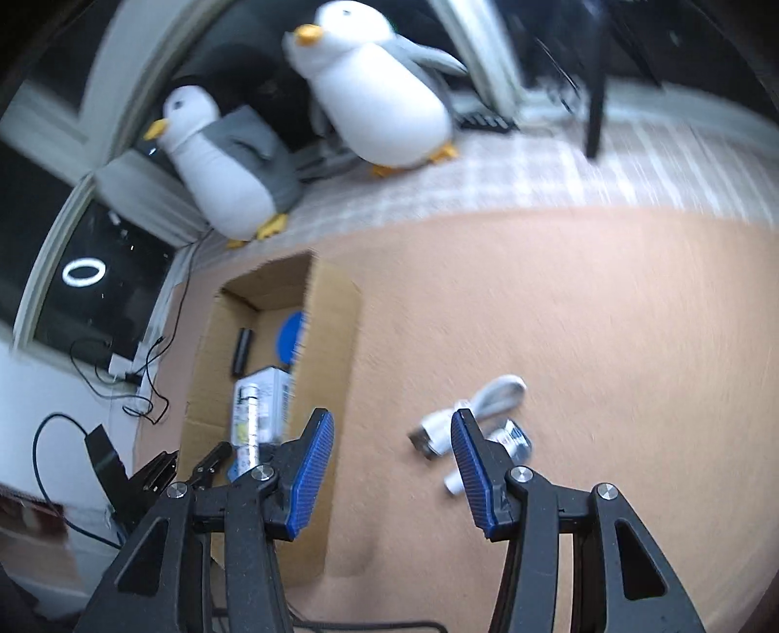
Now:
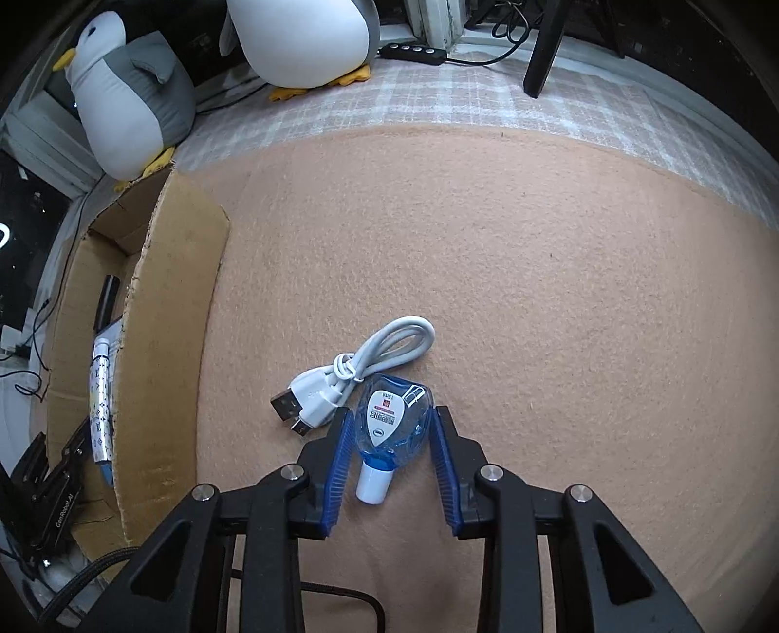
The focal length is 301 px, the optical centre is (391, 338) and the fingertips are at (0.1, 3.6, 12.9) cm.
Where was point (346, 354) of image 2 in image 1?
[463, 401]
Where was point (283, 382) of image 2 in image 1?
[413, 420]
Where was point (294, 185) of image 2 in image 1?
[411, 264]
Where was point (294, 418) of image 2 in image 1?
[424, 447]
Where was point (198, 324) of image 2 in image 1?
[342, 375]
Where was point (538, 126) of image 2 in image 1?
[600, 198]
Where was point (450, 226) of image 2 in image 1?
[536, 301]
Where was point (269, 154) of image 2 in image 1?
[383, 233]
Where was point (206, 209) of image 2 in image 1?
[343, 286]
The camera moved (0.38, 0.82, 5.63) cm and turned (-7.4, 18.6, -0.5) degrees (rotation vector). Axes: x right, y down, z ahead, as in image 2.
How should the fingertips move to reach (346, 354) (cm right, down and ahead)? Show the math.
Match in image 1: (463, 401)
Lens distortion: too large to triangulate
Depth by eye ~ 13.3 cm
Right of the camera = (x - centre x) * depth / focal length = (346 - 391) * 13.3 / 301 = -2.0 cm
Down from the camera = (y - centre y) * depth / focal length = (354 - 338) * 13.3 / 301 = 0.7 cm
From the fingertips = (right, down, depth) - fingertips = (-2.0, 0.7, 13.3) - (0.1, 3.6, 12.9) = (-2.1, -2.9, 0.4) cm
Would closing now pinch that exact spot? no
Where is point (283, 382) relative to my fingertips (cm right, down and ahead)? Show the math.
Match in image 1: (413, 420)
Lens distortion: too large to triangulate
Depth by eye ~ 14.3 cm
Right of the camera ~ -5.4 cm
Down from the camera ~ 2.2 cm
From the fingertips = (right, down, depth) - fingertips = (-5.4, 2.2, 14.3) - (0.1, 3.6, 12.9) = (-5.5, -1.4, 1.4) cm
Would closing now pinch that exact spot? no
